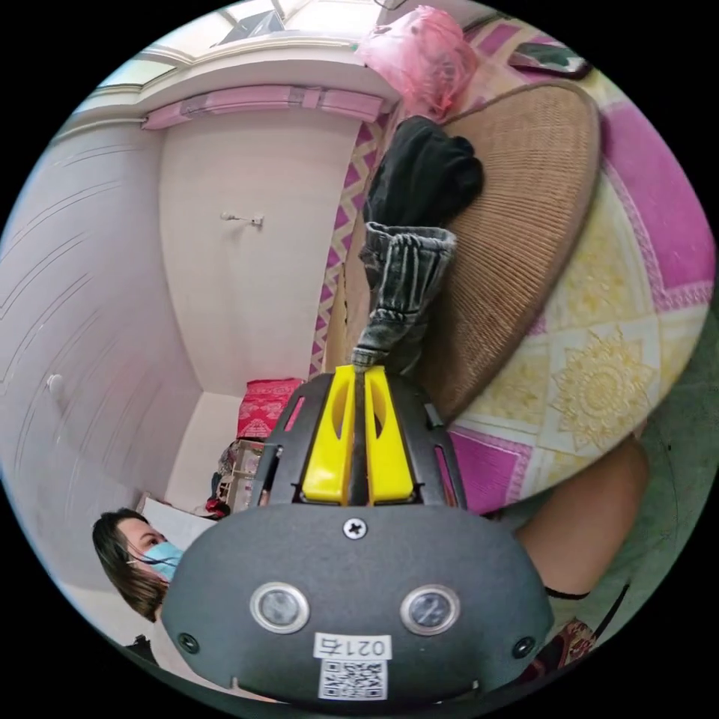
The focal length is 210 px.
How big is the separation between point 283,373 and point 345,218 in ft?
7.104

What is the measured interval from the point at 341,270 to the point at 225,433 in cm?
275.3

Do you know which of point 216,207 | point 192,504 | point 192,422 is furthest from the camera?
point 192,422

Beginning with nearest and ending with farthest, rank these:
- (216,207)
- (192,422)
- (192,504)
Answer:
1. (216,207)
2. (192,504)
3. (192,422)

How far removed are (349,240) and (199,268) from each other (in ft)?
5.173

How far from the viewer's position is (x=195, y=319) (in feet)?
6.871

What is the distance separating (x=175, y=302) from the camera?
187.8 cm

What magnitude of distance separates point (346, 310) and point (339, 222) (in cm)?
94.8

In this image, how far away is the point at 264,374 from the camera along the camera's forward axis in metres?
2.894

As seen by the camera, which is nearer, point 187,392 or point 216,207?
point 216,207

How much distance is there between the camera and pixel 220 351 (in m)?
2.493

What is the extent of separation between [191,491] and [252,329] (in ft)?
7.740

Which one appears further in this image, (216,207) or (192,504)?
(192,504)

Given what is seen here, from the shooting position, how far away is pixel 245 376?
2875 millimetres

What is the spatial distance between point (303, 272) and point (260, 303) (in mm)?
611

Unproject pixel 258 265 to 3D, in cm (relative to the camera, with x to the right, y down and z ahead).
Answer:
(-102.4, -97.8, 181.5)

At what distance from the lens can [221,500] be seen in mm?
2015

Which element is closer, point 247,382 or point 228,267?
point 228,267

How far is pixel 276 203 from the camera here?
1.429 m

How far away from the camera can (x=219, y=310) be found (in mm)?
2077

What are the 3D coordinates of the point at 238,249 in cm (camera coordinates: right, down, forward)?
(-117.9, -110.5, 165.3)

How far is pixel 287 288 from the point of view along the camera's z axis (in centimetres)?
205.3

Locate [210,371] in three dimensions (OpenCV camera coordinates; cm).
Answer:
(-226.9, 9.9, 271.9)
